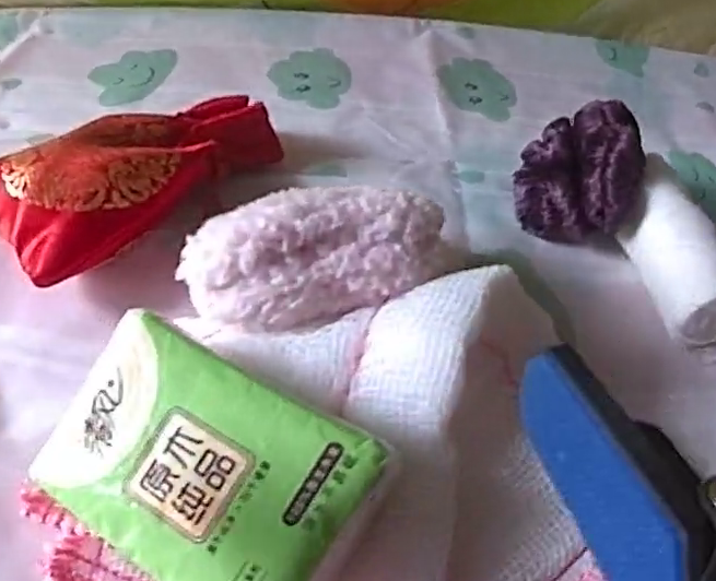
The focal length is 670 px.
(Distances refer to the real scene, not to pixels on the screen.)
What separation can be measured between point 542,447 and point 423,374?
0.149ft

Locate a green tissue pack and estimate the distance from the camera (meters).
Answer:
[213, 471], 0.129 meters

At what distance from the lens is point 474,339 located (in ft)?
0.517

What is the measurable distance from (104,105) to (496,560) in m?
0.274

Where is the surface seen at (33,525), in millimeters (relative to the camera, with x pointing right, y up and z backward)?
(-80, -65, -153)

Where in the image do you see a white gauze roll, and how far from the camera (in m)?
(694, 269), 0.213 m

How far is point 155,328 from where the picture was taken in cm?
14.6

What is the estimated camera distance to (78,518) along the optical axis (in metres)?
0.134

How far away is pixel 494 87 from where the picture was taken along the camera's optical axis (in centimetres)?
35.3

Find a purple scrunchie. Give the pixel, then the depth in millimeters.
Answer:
(579, 181), 239 millimeters

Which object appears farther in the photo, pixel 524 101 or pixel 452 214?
pixel 524 101

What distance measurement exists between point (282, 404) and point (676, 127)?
306mm

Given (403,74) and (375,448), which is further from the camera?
(403,74)

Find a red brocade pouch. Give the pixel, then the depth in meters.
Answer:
[115, 187], 0.214 meters

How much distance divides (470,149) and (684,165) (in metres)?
0.118

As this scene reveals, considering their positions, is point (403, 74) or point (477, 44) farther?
point (477, 44)

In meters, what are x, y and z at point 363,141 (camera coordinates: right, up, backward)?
(0.003, 0.067, -0.299)

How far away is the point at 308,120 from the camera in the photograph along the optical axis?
30.8 cm

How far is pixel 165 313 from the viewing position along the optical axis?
0.698 feet

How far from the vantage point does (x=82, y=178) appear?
21.0 centimetres

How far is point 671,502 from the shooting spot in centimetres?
7.7
